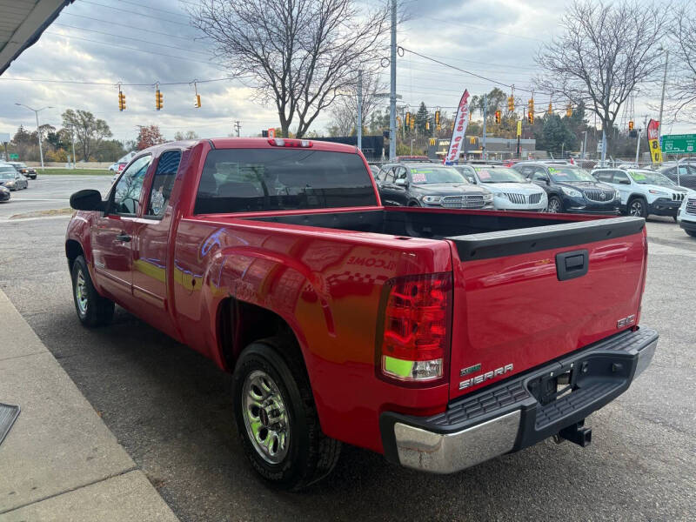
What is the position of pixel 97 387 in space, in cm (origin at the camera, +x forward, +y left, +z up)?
(418, 199, -101)

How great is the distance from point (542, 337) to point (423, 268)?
0.87 meters

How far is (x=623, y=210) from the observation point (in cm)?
1734

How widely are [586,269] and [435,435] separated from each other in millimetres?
1208

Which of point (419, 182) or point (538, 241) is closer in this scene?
point (538, 241)

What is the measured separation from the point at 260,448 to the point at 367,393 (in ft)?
3.38

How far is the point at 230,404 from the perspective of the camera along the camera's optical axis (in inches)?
153

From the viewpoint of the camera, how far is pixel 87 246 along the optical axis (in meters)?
5.20

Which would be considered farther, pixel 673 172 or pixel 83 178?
pixel 83 178

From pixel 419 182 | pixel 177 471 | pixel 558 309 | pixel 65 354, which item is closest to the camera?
pixel 558 309

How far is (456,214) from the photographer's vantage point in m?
4.11

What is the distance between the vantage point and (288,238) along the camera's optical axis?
8.32 feet

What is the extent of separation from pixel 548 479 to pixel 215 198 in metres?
2.74

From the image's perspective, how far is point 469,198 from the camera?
13758 millimetres

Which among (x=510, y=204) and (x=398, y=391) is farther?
(x=510, y=204)

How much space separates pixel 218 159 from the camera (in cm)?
371

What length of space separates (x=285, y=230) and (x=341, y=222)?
1703mm

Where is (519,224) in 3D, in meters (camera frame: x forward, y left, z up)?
(3.77, -1.24, 0.26)

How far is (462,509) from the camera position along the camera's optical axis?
8.84ft

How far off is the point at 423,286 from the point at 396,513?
1.36 m

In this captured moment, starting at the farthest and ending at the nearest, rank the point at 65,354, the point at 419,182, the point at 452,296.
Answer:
the point at 419,182
the point at 65,354
the point at 452,296

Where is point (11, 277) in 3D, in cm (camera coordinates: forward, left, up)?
(836, 536, -27)

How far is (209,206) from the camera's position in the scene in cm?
363
